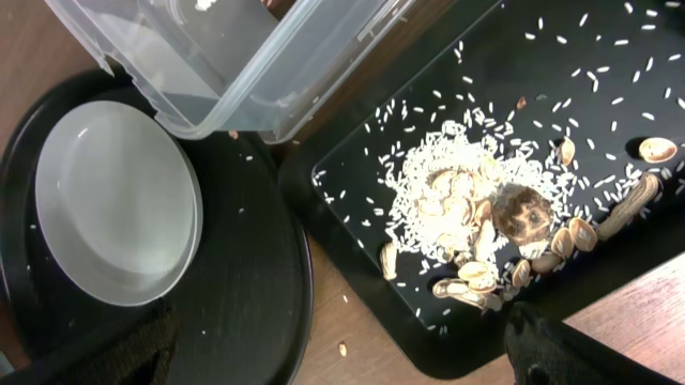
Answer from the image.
The forward distance from the fingertips along the approach axis to the shallow black tray seen at (515, 65) is 17.0 centimeters.
Viewed through the wrist-mounted camera, the shallow black tray seen at (515, 65) is displaced vertically from the gripper's boresight by 5.2 centimeters up.
Horizontally, the shallow black tray seen at (515, 65) is offset from the gripper to the right.
